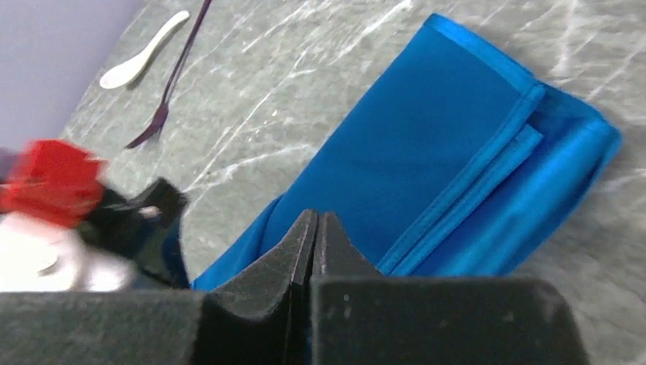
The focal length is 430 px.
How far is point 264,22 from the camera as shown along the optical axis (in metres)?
0.41

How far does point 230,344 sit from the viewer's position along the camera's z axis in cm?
4.3

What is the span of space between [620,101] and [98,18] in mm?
651

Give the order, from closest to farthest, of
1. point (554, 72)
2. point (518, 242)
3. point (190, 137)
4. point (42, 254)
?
point (42, 254) < point (518, 242) < point (554, 72) < point (190, 137)

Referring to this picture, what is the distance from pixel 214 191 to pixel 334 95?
0.428ft

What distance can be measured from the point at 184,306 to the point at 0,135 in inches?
28.00

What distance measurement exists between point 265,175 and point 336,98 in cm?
8.1

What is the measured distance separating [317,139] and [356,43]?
0.08 meters

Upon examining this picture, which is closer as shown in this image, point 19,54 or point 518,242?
point 518,242

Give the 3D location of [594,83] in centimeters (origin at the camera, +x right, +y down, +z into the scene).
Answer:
(13.9, -5.1, 20.9)

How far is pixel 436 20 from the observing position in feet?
0.82

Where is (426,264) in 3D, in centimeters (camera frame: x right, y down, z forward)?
(5.3, 4.2, 21.5)

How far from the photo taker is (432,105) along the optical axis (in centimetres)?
24.3

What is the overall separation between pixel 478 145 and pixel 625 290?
0.09 meters

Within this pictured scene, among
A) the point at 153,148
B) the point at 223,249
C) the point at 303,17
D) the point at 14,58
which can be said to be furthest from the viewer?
the point at 14,58

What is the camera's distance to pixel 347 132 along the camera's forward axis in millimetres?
273

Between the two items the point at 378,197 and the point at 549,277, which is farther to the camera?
the point at 378,197

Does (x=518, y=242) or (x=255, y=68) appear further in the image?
(x=255, y=68)

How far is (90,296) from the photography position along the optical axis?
35mm

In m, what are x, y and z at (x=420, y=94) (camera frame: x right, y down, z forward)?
(0.058, -0.053, 0.249)

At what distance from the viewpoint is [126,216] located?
6.95 inches

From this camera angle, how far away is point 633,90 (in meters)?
0.20

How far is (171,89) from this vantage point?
46.8 centimetres
